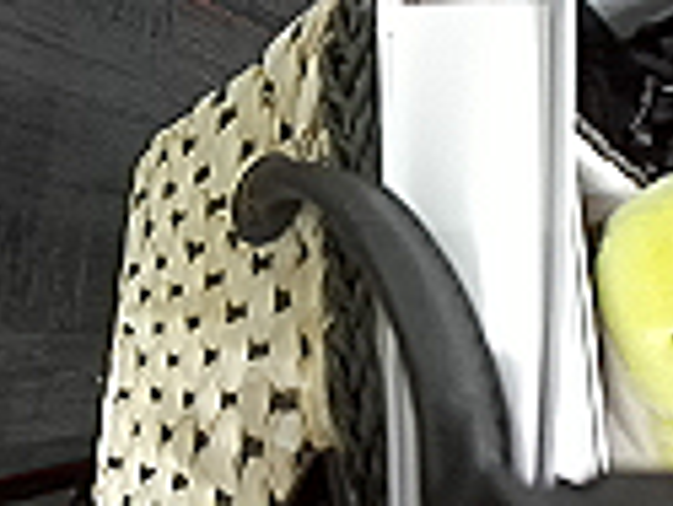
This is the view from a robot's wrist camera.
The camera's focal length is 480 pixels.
<question>Judging by depth only, is the spot at (67, 471) nearer to the viewer than the spot at (616, 29)? Yes or no?</question>
<answer>Yes</answer>
<question>How far is the spot at (88, 212) to the spot at (616, 29)?</question>
<answer>About 73.7 in</answer>
<question>The spot at (78, 99) — depth?</question>
<answer>About 27.6 in</answer>
<question>distance from camera to the spot at (88, 212)?</question>
<answer>About 27.7 in</answer>
<question>depth from camera for the spot at (83, 239)</question>
<answer>About 27.4 in</answer>
<question>Tell me if the spot at (137, 110) is beyond 20 in from the camera. Yes or no?</question>
<answer>Yes</answer>
<question>How far is the spot at (99, 24) from where the picture was taken?</question>
<answer>About 28.7 in</answer>
<question>Not the pixel distance, the real one: how far is the spot at (137, 110) from the spot at (99, 24)?</question>
<answer>About 5.2 in</answer>
